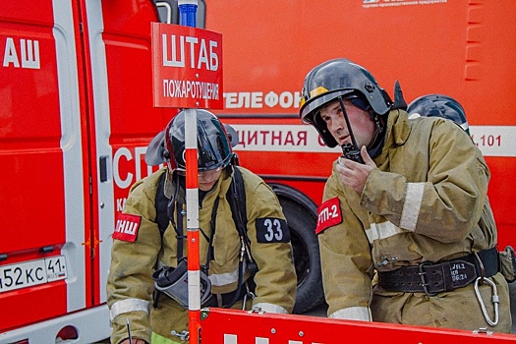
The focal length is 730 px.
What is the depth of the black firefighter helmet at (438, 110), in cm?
444.9
